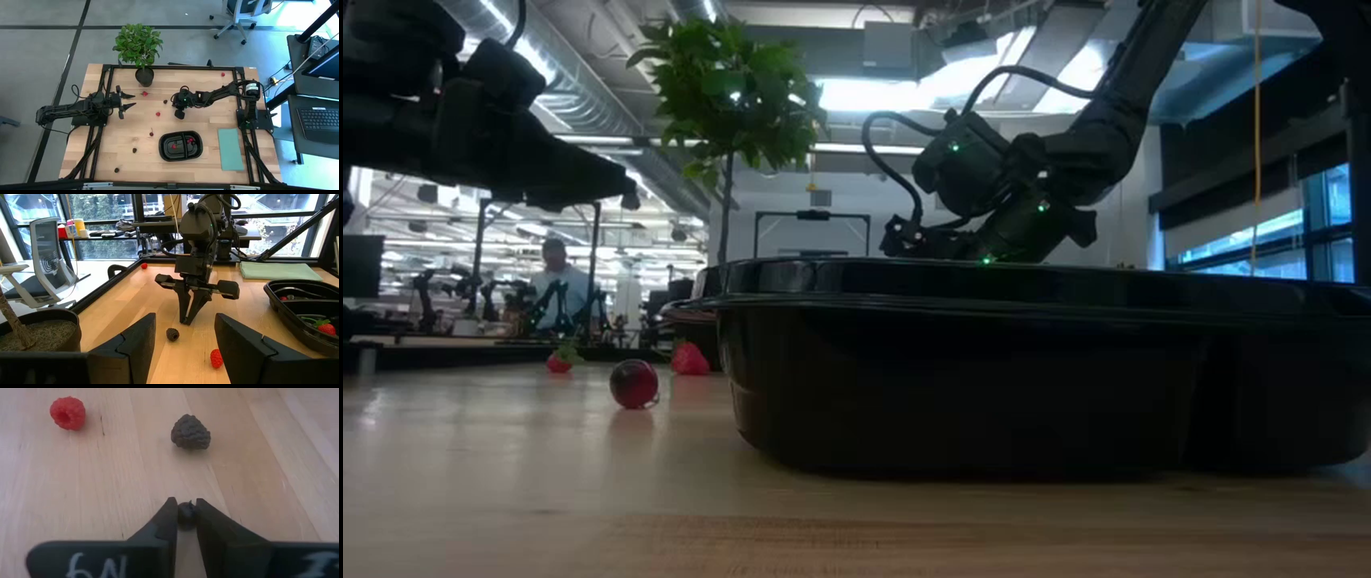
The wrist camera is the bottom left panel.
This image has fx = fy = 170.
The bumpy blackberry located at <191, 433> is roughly 2.4 centimetres across.
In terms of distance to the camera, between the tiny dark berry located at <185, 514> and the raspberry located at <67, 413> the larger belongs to the raspberry.
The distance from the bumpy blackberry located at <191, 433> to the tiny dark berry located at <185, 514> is 4.9 centimetres.
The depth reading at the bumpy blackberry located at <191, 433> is 10.6 centimetres.
